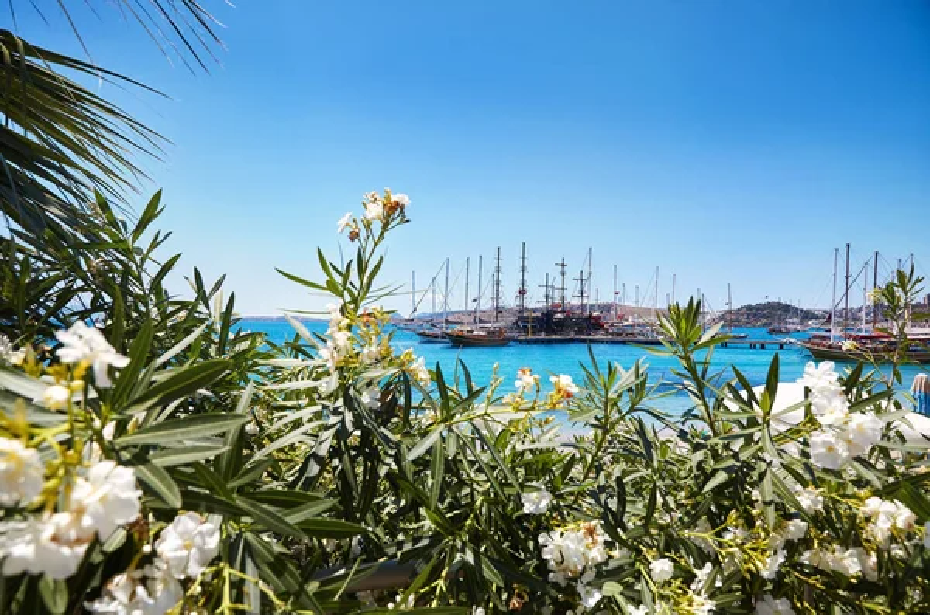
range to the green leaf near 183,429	565 mm.
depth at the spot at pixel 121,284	660 mm.
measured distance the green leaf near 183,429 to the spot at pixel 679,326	476 mm.
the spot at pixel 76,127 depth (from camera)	732 mm.
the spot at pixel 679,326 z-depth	632 mm.
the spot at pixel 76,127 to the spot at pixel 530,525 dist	670 mm.
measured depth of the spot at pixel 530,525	623 mm.
